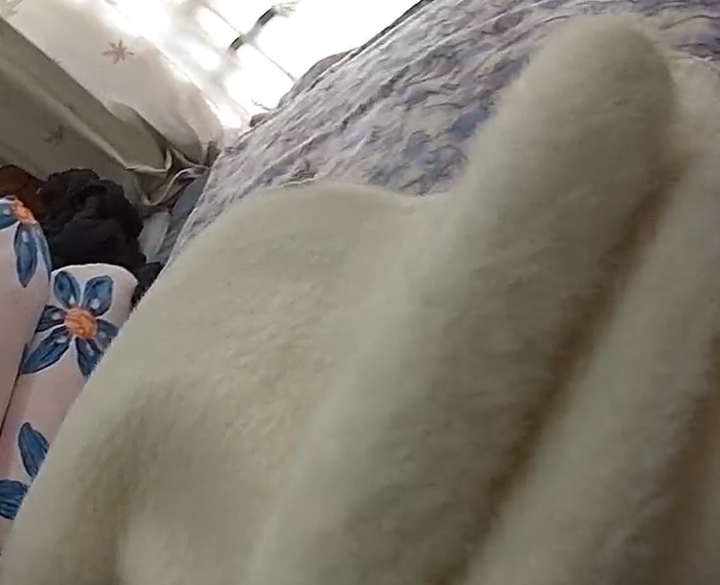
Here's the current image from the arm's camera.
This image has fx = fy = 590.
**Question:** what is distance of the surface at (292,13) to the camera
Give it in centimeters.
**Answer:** 124.4 cm

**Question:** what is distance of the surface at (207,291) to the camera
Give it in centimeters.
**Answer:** 22.9 cm

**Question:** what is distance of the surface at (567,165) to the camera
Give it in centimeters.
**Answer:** 8.3 cm

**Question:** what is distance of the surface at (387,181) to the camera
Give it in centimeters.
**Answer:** 58.6 cm

